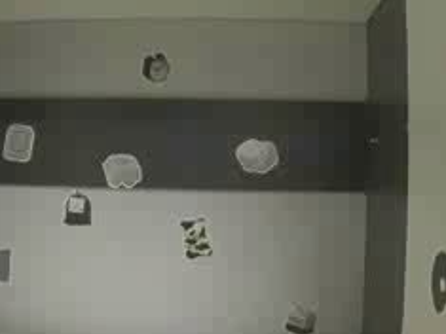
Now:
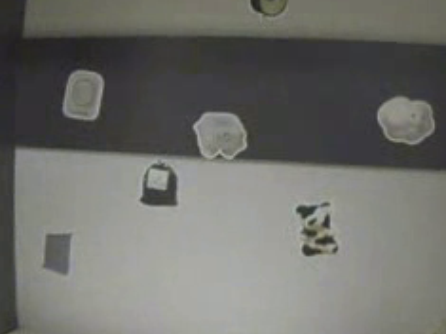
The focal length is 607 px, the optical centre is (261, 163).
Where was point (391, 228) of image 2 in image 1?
[252, 236]
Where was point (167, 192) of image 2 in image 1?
[84, 215]
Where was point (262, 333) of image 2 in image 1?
[159, 320]
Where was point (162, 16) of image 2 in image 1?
[76, 81]
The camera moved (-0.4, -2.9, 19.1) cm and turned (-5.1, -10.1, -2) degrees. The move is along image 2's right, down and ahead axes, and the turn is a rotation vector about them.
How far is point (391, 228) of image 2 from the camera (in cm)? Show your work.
Same point in image 1: (252, 236)
Lens distortion: too large to triangulate
Depth ~ 52.2 cm
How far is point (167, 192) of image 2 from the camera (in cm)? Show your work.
Same point in image 1: (84, 215)
Lens distortion: too large to triangulate
Depth ~ 54.8 cm
